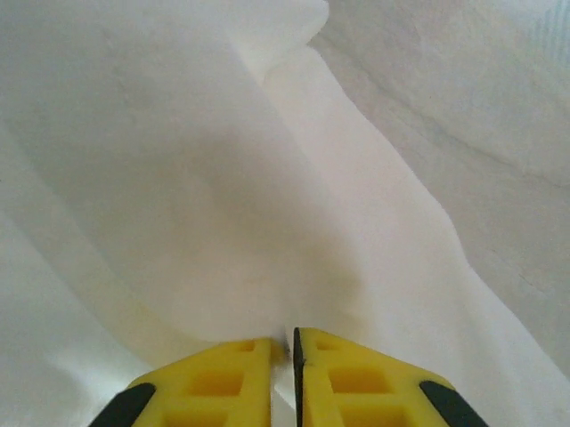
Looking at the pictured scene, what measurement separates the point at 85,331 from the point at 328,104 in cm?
16.2

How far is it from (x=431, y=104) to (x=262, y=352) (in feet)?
0.68

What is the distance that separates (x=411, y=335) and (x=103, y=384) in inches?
4.89

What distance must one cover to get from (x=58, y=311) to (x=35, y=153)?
6.3cm

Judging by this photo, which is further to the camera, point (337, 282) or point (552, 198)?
point (552, 198)

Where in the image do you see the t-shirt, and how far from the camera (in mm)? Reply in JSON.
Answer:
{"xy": [222, 178], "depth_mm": 143}

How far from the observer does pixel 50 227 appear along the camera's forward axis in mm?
131

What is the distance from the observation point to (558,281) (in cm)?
19.1

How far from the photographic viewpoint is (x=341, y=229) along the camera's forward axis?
15.7 centimetres

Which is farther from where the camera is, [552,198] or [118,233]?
[552,198]

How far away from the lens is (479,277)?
17.8 cm

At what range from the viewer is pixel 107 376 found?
11.9 cm

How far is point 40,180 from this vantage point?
0.14 m

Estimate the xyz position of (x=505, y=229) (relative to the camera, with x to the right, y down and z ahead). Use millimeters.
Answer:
(127, 8, 197)

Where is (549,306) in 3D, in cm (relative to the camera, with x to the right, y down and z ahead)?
(14.1, 4.8, 18.2)

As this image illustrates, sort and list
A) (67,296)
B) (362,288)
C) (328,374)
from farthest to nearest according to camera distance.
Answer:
1. (362,288)
2. (67,296)
3. (328,374)

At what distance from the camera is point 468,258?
181mm

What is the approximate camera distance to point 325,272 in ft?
0.48
